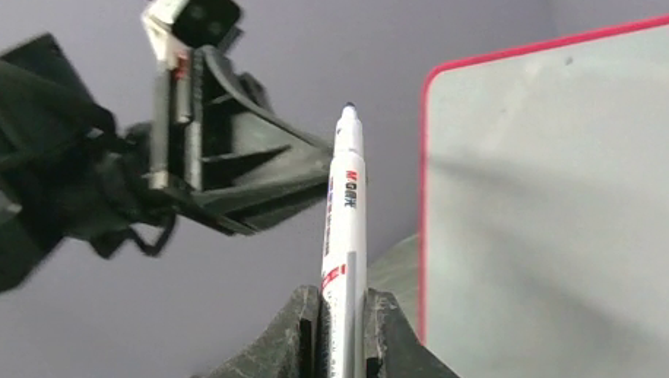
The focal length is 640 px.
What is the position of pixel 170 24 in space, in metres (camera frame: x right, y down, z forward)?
(-0.098, -0.098, 0.393)

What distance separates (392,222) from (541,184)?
47.9 centimetres

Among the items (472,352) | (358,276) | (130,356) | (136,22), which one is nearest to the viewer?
(358,276)

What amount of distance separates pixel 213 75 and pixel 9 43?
454 millimetres

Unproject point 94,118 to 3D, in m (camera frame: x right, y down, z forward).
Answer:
(-0.145, -0.042, 0.397)

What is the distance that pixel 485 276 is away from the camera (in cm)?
47.0

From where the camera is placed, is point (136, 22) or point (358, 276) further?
point (136, 22)

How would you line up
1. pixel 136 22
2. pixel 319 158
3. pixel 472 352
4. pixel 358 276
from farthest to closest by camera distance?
pixel 136 22, pixel 472 352, pixel 319 158, pixel 358 276

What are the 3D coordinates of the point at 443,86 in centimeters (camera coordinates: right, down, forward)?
(8.9, -8.2, 51.4)

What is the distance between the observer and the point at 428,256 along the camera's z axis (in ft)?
1.72

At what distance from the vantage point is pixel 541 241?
43.0 centimetres

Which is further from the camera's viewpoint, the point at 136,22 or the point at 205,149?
the point at 136,22

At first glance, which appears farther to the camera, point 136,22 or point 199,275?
point 199,275

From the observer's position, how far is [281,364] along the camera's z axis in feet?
0.32

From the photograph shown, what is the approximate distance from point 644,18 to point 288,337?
809 mm

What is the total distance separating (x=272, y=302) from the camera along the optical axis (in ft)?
2.85

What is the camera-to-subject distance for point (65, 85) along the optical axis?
0.39 meters

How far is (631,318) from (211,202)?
25.6 cm

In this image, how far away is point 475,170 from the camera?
48.3cm

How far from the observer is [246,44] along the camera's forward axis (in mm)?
799

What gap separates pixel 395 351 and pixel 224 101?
28.4 cm

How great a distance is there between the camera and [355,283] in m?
0.14

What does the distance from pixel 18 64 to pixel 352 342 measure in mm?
324
